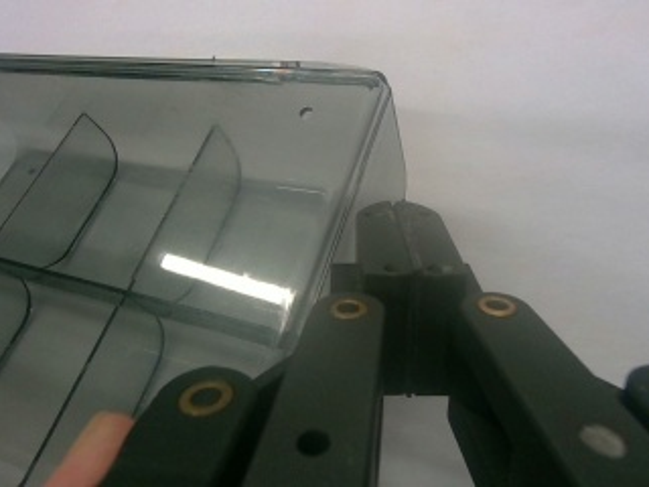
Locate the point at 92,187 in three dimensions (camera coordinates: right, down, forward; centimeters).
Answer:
(-9.2, -2.2, 18.5)

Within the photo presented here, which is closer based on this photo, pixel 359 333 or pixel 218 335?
pixel 359 333

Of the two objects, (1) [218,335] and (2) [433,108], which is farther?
(2) [433,108]

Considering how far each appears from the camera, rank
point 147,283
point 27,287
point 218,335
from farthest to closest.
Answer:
point 27,287
point 147,283
point 218,335

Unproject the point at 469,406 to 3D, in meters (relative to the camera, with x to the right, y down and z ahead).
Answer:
(0.024, 0.027, 0.070)

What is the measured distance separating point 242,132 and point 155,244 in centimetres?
5.2

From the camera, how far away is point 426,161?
0.150 meters

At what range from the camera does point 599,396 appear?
5.0cm

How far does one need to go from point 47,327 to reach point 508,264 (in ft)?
0.486

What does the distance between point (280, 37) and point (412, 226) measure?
149 mm

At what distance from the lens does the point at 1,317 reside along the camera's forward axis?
0.165 metres

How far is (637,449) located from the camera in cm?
4.3

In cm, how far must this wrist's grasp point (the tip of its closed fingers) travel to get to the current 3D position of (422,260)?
3.1

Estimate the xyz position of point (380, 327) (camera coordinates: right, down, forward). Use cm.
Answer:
(0.9, 1.3, 6.7)

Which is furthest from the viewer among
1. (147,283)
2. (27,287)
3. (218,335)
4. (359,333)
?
(27,287)

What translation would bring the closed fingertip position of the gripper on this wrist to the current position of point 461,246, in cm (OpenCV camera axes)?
(2.3, -0.6, 2.0)

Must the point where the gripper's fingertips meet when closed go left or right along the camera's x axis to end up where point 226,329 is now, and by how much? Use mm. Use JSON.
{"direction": "left", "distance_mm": 46}

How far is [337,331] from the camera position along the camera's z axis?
0.067m

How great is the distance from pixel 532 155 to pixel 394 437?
0.319 feet

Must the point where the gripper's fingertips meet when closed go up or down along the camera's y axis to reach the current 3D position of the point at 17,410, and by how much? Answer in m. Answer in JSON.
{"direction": "down", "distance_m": 0.042}

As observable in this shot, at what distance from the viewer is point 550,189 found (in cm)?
13.1

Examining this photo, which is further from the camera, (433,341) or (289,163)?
(289,163)

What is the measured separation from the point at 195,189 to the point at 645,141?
15.3 cm

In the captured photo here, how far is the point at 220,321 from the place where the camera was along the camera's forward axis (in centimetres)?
12.9

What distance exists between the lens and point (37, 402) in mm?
133

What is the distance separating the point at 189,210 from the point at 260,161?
0.101 feet

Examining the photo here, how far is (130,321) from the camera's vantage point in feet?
0.462
